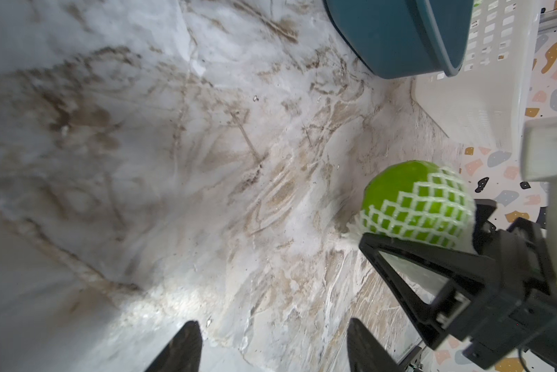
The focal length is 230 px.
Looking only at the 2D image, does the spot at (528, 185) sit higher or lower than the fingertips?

In the 2D image, the spot at (528, 185) appears higher than the fingertips.

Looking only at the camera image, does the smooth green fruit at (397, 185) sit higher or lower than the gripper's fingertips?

The smooth green fruit at (397, 185) is higher in the camera image.

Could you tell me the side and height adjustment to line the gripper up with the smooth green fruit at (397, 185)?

Correction is 0.090 m to the right and 0.019 m up.

